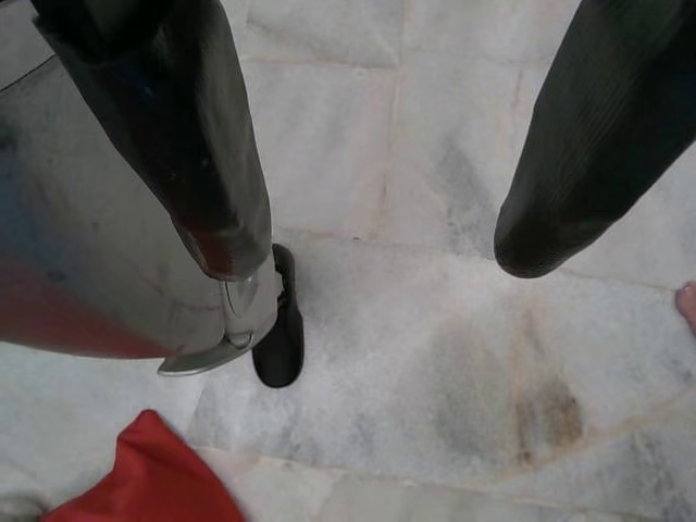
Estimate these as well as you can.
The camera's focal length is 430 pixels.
Please report the distance between the lens and the point at <356, 17>. The point at <356, 17> sits about 25.7 inches away.
Please report the distance between the lens and the red pillow at <153, 479>. The red pillow at <153, 479> sits about 19.1 inches away.
Please report the distance between the lens and the point at <336, 434>. The point at <336, 434> sits about 22.6 inches away.
Please report the distance between the lens and the point at <364, 123>. The point at <364, 123> sits about 24.8 inches away.
Please report the distance between the lens and the point at <451, 226>. The point at <451, 226> sits about 24.2 inches away.
Please report the distance between the lens and the point at <549, 95>. The point at <549, 95> sits about 3.0 inches away.
Estimate the camera's range to the point at <58, 383>. I'd say 22.6 inches.
